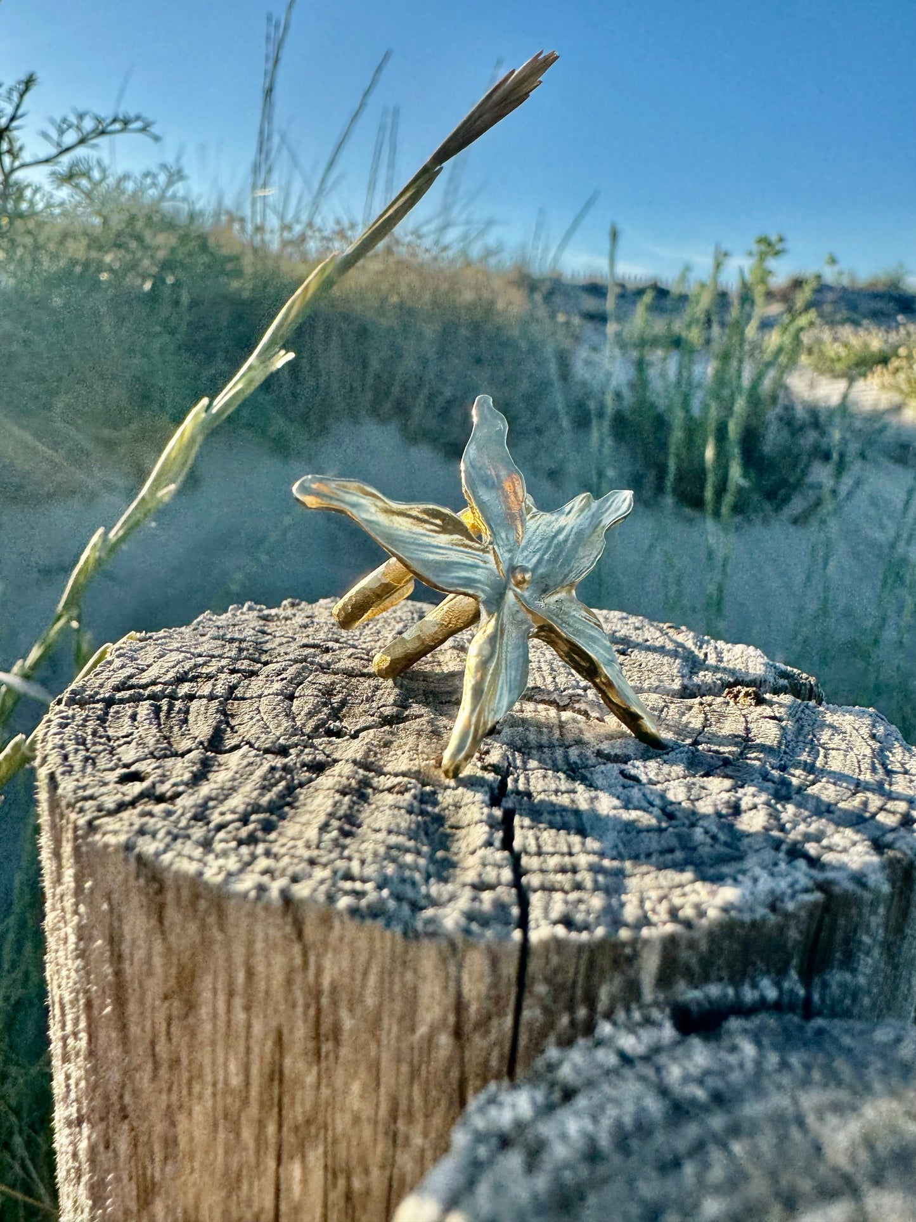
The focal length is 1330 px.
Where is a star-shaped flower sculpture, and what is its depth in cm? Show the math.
Position in the image: (487, 582)
Endpoints: (304, 475), (664, 747)
Size in the image = √((664 - 304)² + (747 - 475)²) = 451 px
Real size ≈ 4.3 cm
Depth = focal length · real size / size in the image = 1330 · 4.3 / 451 = 12.7 cm
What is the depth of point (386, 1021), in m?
0.096
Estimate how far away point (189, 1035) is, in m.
0.103
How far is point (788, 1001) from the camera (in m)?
0.100
